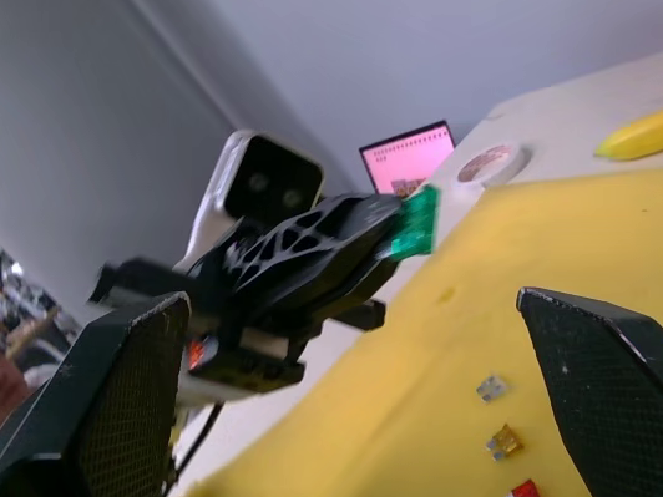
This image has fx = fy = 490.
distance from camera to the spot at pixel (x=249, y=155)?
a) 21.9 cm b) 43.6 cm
a)

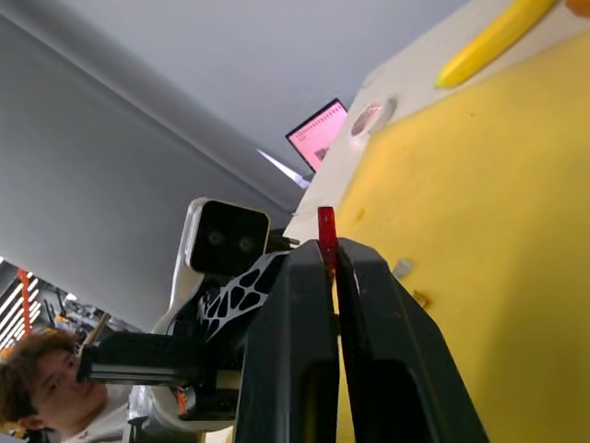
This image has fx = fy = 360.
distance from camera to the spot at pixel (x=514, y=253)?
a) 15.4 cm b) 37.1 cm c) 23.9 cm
c)

